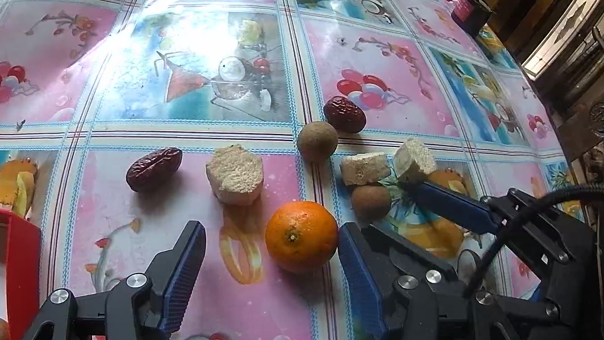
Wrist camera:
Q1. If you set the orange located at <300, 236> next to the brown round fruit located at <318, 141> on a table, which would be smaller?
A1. The brown round fruit

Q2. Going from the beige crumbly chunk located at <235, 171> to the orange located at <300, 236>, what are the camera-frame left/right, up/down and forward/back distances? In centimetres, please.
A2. Right by 3.0 cm, down by 2.7 cm and back by 1.9 cm

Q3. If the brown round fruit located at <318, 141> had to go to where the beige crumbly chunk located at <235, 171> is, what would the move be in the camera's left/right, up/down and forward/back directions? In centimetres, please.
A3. Left by 4.3 cm, down by 1.6 cm and back by 1.7 cm

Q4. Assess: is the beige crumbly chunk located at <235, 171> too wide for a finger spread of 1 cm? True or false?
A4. True

